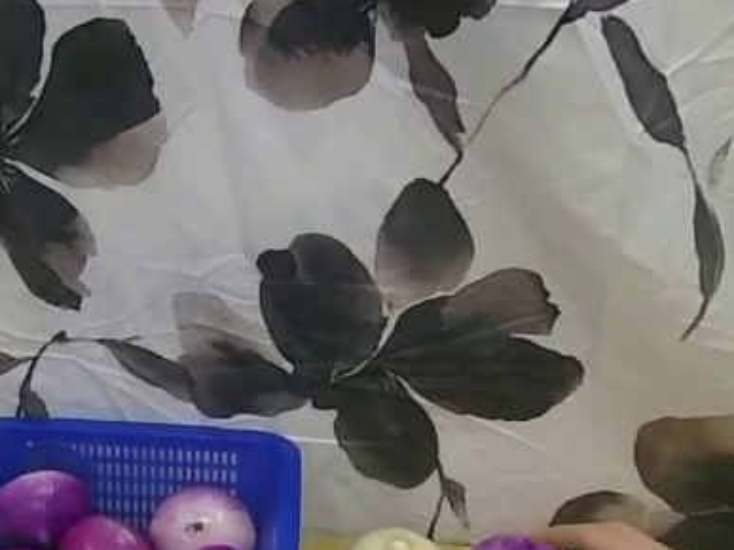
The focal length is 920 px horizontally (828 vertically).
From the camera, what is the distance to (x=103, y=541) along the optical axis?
62.3cm

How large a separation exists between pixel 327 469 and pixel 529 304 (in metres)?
0.217

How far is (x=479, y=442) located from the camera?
0.717 meters

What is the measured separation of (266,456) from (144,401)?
10.7 cm

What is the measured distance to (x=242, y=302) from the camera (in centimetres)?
65.7

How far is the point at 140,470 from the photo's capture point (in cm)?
71.8

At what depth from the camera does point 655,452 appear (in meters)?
0.713

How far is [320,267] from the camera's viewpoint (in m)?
0.645

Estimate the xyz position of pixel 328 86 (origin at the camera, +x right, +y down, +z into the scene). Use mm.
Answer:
(-26, -128, 591)

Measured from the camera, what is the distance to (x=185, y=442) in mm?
725

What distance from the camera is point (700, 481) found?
28.88 inches

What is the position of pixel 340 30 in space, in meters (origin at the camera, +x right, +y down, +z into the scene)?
(-0.019, -0.161, 0.580)

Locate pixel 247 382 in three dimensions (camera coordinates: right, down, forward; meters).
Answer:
(-0.089, 0.090, 0.691)

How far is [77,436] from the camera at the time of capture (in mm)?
715
